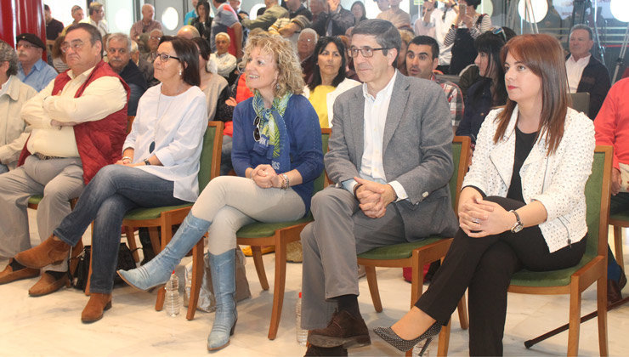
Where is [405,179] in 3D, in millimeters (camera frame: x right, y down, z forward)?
(355, 5, 2496)

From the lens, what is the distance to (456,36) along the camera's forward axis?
5625mm

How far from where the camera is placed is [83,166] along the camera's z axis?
11.5 feet

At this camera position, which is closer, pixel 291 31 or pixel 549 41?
pixel 549 41

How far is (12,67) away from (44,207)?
1.35 metres

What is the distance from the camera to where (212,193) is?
2715 millimetres

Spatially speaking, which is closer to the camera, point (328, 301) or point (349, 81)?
point (328, 301)

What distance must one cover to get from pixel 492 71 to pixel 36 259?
277 cm

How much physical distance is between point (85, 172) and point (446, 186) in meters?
2.00

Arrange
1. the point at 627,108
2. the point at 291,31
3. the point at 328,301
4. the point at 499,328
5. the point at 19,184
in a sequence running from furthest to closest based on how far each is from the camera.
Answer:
the point at 291,31 → the point at 19,184 → the point at 627,108 → the point at 328,301 → the point at 499,328

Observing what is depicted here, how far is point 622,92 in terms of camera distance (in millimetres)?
3105

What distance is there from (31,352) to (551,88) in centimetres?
231

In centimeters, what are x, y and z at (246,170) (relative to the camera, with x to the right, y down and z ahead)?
(-32, -4, 298)

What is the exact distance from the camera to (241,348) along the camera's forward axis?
267 centimetres

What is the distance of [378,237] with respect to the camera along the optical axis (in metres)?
2.52

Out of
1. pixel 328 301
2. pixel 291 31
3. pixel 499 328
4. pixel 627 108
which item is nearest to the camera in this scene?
pixel 499 328

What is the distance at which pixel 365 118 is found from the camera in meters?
2.73

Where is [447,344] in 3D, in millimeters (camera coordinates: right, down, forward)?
(478, 597, 2289)

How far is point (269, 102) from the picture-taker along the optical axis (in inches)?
122

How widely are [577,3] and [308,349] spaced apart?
15.3ft

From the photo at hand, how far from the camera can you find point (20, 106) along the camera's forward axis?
415 centimetres

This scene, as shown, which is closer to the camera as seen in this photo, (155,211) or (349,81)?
(155,211)

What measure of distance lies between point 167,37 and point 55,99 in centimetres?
70
